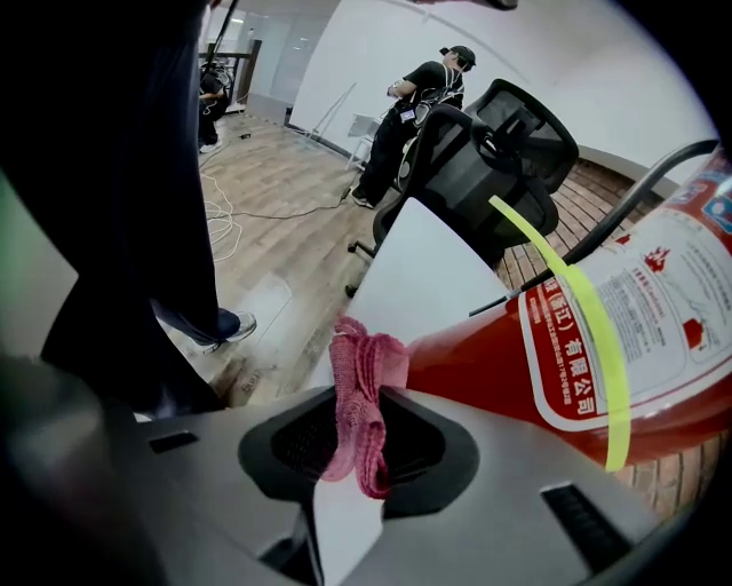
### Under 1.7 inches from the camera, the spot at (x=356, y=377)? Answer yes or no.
no

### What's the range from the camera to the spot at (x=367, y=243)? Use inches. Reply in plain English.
I'd estimate 53.6 inches.

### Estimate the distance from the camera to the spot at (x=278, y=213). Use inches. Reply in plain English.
Looks like 43.5 inches.

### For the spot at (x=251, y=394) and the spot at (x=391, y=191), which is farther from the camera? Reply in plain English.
The spot at (x=391, y=191) is further.

